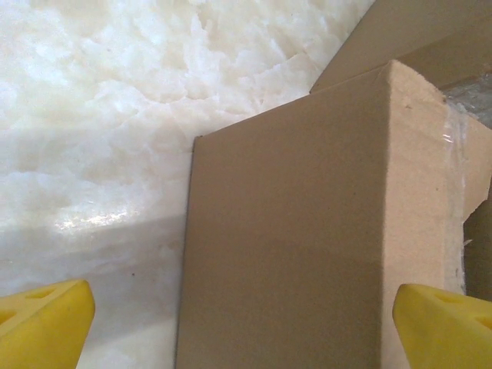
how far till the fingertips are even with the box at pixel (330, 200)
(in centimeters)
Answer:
~3.9 cm
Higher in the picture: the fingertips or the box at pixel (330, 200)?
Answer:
The box at pixel (330, 200)
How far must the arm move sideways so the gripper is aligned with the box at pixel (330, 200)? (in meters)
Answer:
Right: 0.035 m
